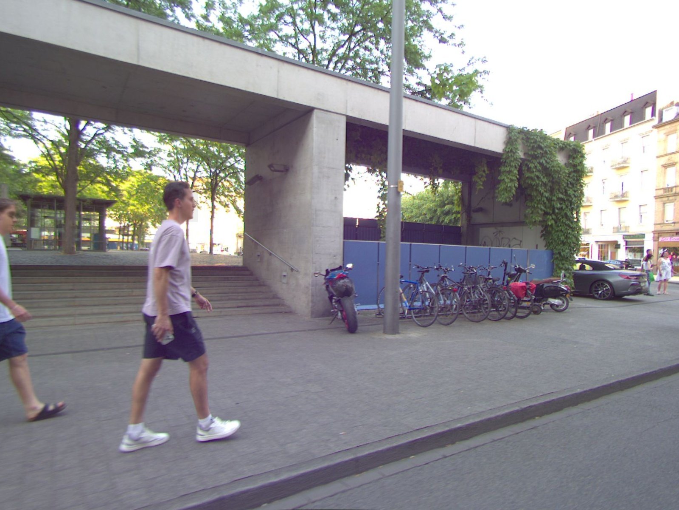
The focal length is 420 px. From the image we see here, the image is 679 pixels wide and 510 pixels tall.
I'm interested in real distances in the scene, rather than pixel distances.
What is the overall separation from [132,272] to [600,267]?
16.6m

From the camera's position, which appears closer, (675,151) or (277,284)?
(277,284)

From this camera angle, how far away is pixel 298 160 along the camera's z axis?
9.05m

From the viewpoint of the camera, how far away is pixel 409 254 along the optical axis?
1036cm

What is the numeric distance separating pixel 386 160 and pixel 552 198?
27.7 feet

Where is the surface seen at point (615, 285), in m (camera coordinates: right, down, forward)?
(9.68, 1.03, 14.91)

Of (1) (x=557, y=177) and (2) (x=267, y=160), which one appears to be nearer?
(2) (x=267, y=160)

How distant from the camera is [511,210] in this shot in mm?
15191

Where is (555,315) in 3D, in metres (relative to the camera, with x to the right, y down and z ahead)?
(5.02, 1.35, 9.84)

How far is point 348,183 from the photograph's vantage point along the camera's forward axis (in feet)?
35.5

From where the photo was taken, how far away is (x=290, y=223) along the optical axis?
925 cm

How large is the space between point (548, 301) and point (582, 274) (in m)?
6.00

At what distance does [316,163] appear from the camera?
870cm

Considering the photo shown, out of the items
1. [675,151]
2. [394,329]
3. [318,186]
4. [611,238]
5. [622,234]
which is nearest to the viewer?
[394,329]

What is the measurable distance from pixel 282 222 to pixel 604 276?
12.2 meters

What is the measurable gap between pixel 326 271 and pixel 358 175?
18036 millimetres

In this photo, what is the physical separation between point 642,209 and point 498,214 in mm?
45410

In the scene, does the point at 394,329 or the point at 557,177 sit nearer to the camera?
the point at 394,329

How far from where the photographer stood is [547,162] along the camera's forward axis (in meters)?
12.9

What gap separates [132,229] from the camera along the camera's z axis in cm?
301

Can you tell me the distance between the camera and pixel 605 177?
5544 cm

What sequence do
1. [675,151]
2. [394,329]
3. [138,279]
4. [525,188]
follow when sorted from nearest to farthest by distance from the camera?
[138,279], [394,329], [525,188], [675,151]

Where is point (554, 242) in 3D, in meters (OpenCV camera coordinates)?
(6.91, -0.40, 13.60)
